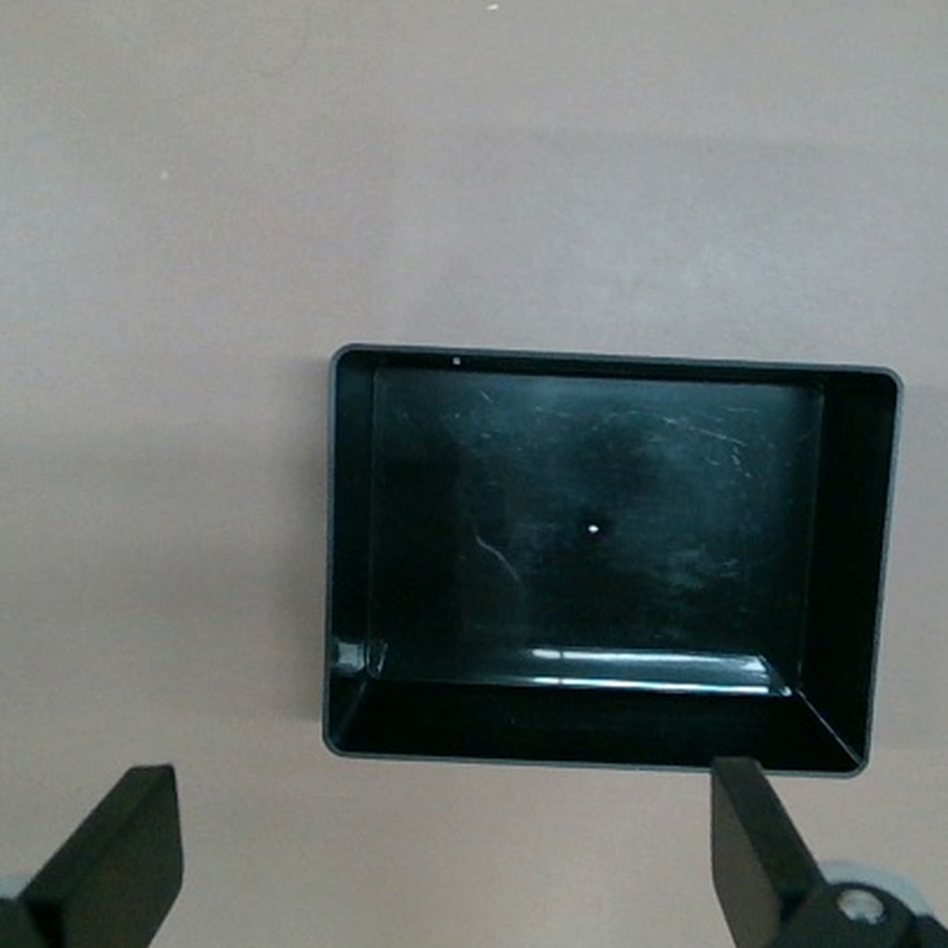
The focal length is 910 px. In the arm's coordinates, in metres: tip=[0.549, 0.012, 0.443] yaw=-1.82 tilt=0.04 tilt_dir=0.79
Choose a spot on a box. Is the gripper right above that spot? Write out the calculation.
Box: pixel (862, 561)
Going straight down, the gripper lands at: (506, 471)
Error right in the picture ~ 0.218 m
Error up in the picture ~ -0.050 m
Picture right, in the arm's axes = (cos(yaw), sin(yaw)) = (cos(-1.82), sin(-1.82)) = (-0.247, -0.969)
Picture up, in the arm's axes = (-sin(yaw), cos(yaw)) = (0.969, -0.247)
Move = error right * picture right + error up * picture up = 0.218 * (-0.247, -0.969) + (-0.050) * (0.969, -0.247) = (-0.102, -0.199) m
Goal = tip + move = (0.549, 0.012) + (-0.102, -0.199) = (0.447, -0.187) m
Length of the move = sqrt((-0.102)**2 + (-0.199)**2) = 0.224 m
Lined up (within 0.02 m)? 0.224 >= 0.02, so no
